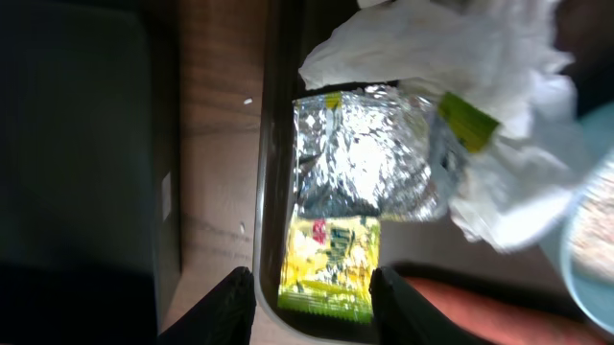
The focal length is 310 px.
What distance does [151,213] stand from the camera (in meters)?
0.137

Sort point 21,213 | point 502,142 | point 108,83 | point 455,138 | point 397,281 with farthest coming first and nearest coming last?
point 21,213 → point 108,83 → point 502,142 → point 455,138 → point 397,281

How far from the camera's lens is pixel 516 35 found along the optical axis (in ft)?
0.351

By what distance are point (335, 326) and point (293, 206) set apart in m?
0.086

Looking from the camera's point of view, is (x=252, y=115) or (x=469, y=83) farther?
(x=252, y=115)

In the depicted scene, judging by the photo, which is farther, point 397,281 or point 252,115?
point 252,115

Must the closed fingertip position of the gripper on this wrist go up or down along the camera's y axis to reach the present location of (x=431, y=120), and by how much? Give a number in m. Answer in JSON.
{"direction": "up", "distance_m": 0.054}

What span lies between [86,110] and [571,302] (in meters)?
0.303

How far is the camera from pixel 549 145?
0.126 metres

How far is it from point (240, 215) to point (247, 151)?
3.9cm

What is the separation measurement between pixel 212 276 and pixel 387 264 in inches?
4.31

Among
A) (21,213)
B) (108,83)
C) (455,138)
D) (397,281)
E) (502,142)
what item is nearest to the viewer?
(397,281)

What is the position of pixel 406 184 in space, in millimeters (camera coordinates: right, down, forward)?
(45, 5, 144)

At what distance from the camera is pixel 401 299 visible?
7.0cm

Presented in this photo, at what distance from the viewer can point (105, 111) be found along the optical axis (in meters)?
0.162

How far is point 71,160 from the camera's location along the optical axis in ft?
0.566

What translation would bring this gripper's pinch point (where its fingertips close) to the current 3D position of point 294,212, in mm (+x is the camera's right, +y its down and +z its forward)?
(-7, -13, 72)

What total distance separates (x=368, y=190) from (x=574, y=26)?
0.392 feet

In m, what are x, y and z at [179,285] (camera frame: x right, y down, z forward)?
(-0.084, 0.072, 0.200)

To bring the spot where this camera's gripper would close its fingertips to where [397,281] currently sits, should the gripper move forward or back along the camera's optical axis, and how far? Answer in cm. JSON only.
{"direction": "back", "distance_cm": 1.7}

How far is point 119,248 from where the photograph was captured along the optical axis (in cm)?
19.0

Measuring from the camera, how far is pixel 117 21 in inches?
5.82

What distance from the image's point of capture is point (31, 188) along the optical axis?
0.179 meters

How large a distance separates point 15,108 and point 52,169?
35 millimetres

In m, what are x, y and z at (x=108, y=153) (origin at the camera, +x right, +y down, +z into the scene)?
(-0.110, -0.011, 0.170)

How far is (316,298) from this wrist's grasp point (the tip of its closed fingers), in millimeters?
99

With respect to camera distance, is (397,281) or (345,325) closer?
(397,281)
